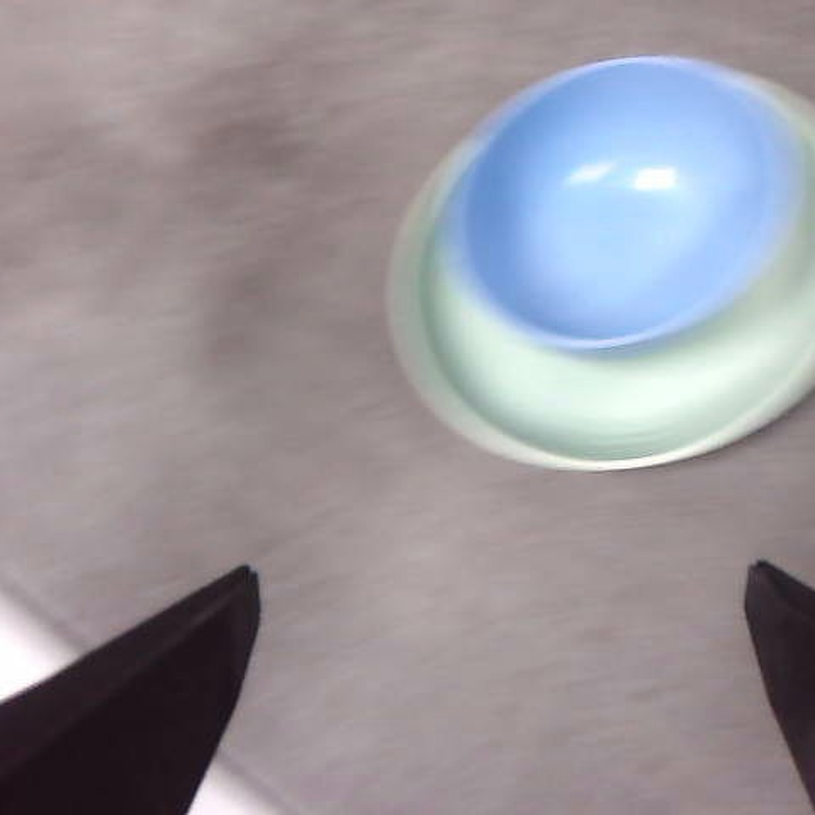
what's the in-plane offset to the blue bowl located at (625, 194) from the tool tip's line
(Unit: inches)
2.3 inches right and 1.3 inches up, then it's aligned.
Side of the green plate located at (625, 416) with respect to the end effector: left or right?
Looks like right.
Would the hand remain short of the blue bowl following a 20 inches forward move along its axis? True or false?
False
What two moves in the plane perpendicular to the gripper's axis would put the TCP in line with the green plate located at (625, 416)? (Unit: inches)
The alignment correction needed for the green plate located at (625, 416) in the end effector's frame is 2.1 inches right and 2.0 inches down.
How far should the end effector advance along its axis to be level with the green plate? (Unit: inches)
7.9 inches or so.
